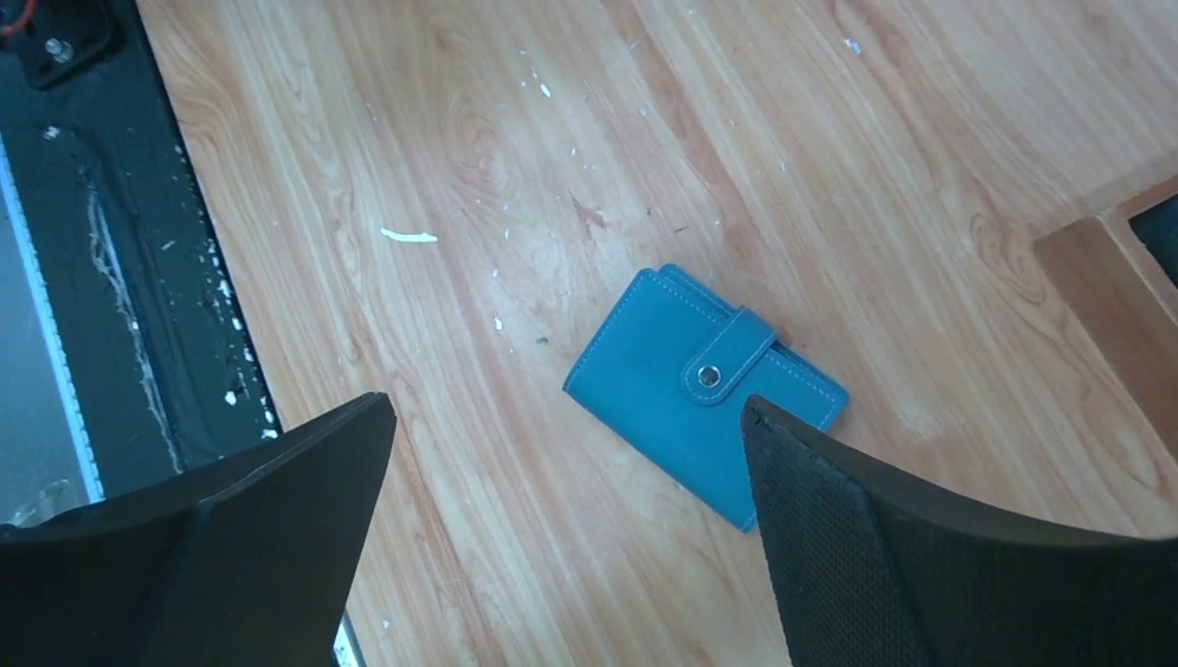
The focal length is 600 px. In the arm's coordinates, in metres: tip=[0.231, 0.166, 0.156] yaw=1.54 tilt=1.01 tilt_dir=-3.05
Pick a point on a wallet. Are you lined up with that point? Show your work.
Wallet: at (685, 353)
Spot straight below the gripper: (620, 409)
Offset right in the image ~ 0.029 m
Offset up in the image ~ 0.024 m
Image right, in the arm's axes = (cos(yaw), sin(yaw)) = (cos(1.54), sin(1.54)) = (0.031, 1.000)
Image up, in the arm's axes = (-sin(yaw), cos(yaw)) = (-1.000, 0.031)
Move = offset right * image right + offset up * image up = 0.029 * (0.031, 1.000) + 0.024 * (-1.000, 0.031) = (-0.023, 0.030) m
Target = tip + move = (0.231, 0.166) + (-0.023, 0.030) = (0.208, 0.196) m
Distance to move = sqrt((-0.023)**2 + 0.030**2) = 0.038 m
Lined up (within 0.02 m)? 0.038 >= 0.02, so no
